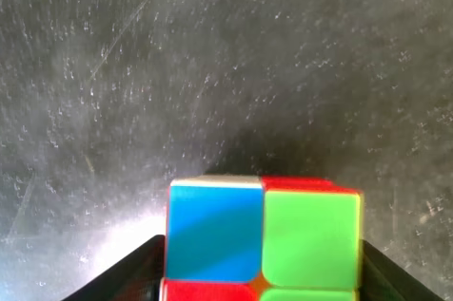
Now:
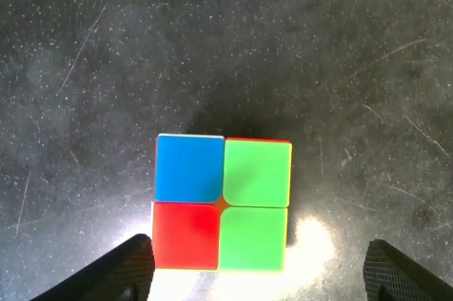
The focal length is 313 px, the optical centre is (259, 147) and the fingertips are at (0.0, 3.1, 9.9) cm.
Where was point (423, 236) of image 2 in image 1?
out of view
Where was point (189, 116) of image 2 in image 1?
[235, 133]
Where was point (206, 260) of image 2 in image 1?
out of view
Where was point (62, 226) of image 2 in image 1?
[61, 248]
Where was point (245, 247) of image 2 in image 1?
out of view
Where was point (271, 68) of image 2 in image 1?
[344, 87]
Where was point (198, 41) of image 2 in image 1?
[257, 43]
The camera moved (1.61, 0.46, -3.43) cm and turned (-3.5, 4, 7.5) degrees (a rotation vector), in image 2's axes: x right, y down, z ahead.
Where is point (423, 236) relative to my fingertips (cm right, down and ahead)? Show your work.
Match in image 1: out of view, so can't triangulate
Estimated depth: about 17.3 cm
Right of the camera: about 9.2 cm
Down from the camera: about 5.0 cm
From the fingertips = (right, down, depth) - fingertips = (9.2, 5.0, 17.3) - (0.0, 3.1, 9.9) = (9.2, 1.9, 7.4) cm
Between the fingers? no
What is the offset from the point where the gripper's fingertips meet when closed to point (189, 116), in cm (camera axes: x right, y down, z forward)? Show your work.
Match in image 1: (235, 133)
Lens distortion: small
Without the rotation = (235, 133) rotated by (3.5, -4, -7.5) degrees = (210, 118)
Parallax in x = 210 - 189 = 21 px
Pixels from centre = 210 - 259 = -49 px
Depth = (focal length * move right - pixels from centre * move ahead) / parallax = (313 * 1.61 - (-49) * (-3.43)) / 21 = (503.93 - 168.07) / 21 = 335.86 / 21 = 16.0 cm
Right of the camera = (x - centre x) * depth / focal length = (189 - 259) * 16.0 / 313 = -3.6 cm
Down from the camera = (y - centre y) * depth / focal length = (116 - 147) * 16.0 / 313 = -1.6 cm
From the fingertips = (right, down, depth) - fingertips = (-3.6, -1.6, 16.0) - (0.0, 3.1, 9.9) = (-3.6, -4.7, 6.1) cm
Between the fingers? no
